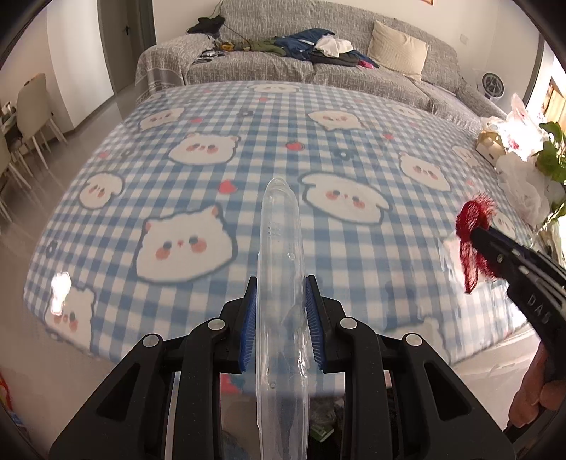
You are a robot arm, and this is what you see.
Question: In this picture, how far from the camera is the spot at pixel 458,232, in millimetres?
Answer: 133 millimetres.

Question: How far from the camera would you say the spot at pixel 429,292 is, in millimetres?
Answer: 175 millimetres.

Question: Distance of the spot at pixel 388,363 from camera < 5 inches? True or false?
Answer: True.

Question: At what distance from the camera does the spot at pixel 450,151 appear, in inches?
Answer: 13.6 inches.

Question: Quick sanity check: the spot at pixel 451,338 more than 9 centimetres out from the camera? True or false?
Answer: True.

